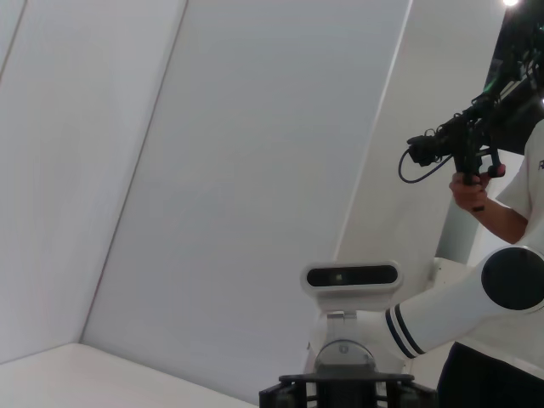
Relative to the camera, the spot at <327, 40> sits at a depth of 925 millimetres.
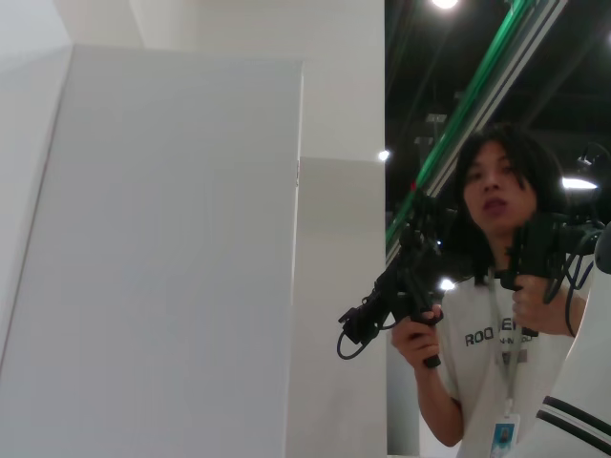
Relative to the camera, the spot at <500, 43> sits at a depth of 3017 millimetres.
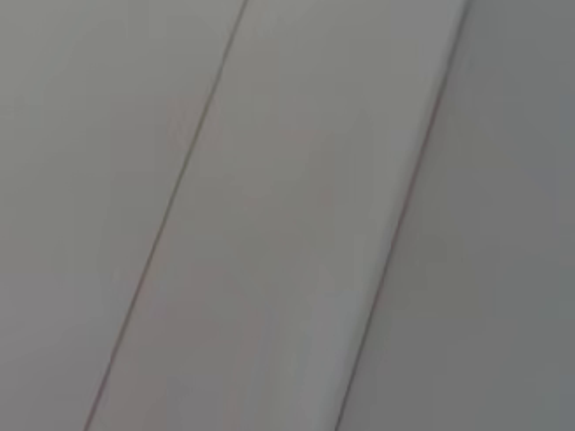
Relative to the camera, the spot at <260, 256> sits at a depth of 814 millimetres.
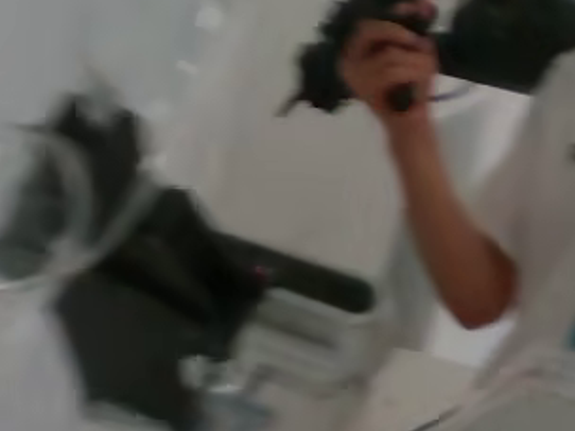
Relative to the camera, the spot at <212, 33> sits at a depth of 820 millimetres.
